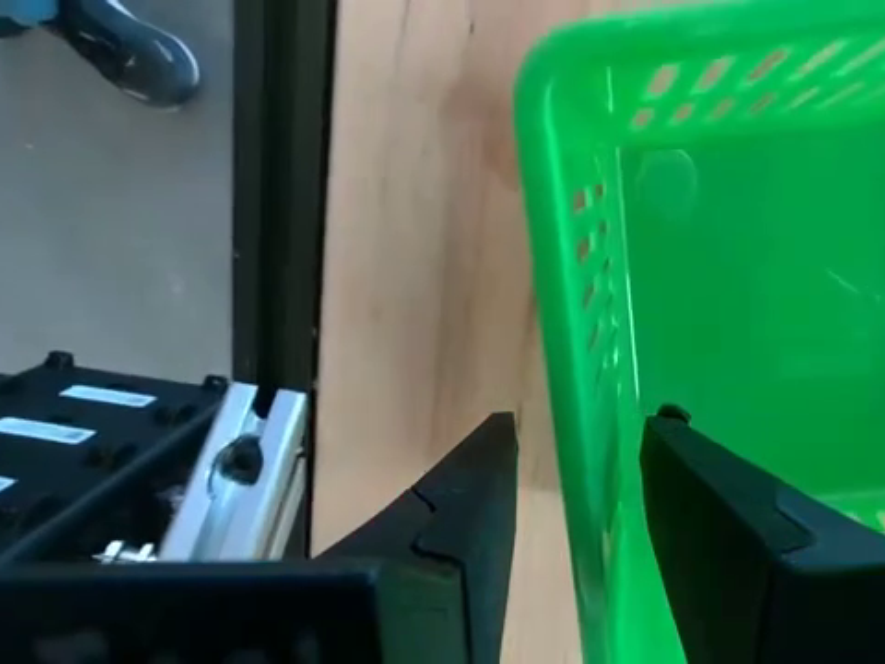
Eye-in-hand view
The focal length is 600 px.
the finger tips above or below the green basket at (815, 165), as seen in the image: below
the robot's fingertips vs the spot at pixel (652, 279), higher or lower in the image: lower
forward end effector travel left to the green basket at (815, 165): 3.6 cm
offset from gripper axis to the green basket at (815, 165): right by 5.2 cm, up by 4.5 cm
